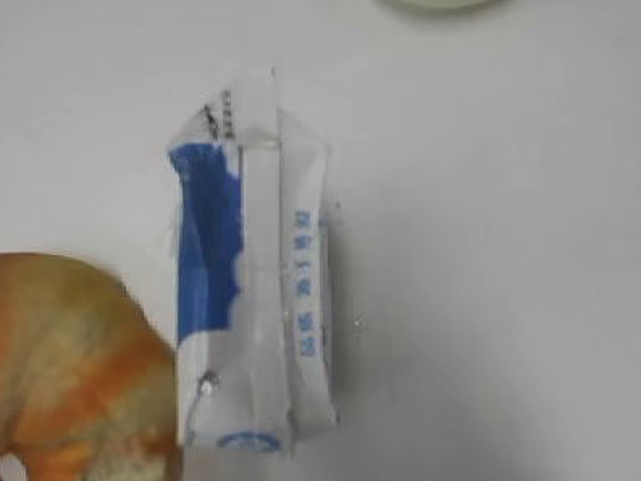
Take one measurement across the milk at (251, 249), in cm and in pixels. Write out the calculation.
Real span ≈ 7.6 cm
Edges: (246, 79), (258, 451)
Span in pixels = √((258 - 246)² + (451 - 79)²) = 372 px
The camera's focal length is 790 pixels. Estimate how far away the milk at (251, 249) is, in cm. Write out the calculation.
Depth = focal length · real span / span in pixels = 790 · 7.6 / 372 = 16.1 cm
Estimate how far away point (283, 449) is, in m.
0.159
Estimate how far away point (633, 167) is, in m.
0.269
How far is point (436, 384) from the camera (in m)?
0.261
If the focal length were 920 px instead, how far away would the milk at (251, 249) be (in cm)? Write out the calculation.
Depth = focal length · real span / span in pixels = 920 · 7.6 / 372 = 18.8 cm
